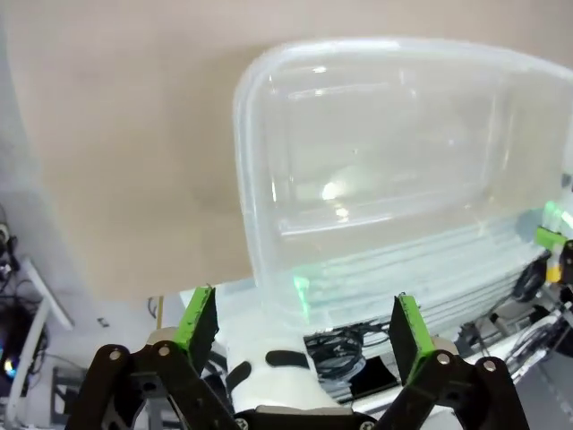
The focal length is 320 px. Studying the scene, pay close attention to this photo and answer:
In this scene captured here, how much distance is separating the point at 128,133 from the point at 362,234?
25.3 cm

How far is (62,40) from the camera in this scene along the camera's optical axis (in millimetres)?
185

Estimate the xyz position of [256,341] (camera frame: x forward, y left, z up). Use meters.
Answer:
(0.389, 0.038, -0.154)

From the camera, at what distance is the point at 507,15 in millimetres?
239

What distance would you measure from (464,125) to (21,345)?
1781mm

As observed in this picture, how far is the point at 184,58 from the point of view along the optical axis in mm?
221

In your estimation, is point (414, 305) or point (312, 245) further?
point (312, 245)

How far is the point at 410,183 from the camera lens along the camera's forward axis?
1.068 ft

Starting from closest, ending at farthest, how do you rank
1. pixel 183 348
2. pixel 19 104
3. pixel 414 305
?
1. pixel 183 348
2. pixel 414 305
3. pixel 19 104

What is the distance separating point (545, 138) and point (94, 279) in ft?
1.954

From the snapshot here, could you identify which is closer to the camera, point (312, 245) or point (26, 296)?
point (312, 245)

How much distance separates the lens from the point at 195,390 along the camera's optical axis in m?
0.082

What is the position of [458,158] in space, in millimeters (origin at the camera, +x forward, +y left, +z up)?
(322, -192, 69)

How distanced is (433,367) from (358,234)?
25.9cm

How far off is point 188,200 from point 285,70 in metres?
0.141

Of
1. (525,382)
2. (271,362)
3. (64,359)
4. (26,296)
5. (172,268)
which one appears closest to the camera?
(172,268)

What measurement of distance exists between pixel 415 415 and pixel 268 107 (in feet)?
0.784

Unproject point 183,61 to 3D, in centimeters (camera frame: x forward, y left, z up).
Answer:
(22.1, 7.9, 12.2)

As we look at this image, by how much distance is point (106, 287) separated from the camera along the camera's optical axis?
1.032 ft

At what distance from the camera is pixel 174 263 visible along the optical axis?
1.037 feet

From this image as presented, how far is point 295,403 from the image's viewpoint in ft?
1.037

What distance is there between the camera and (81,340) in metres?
1.492

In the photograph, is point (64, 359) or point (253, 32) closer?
point (253, 32)
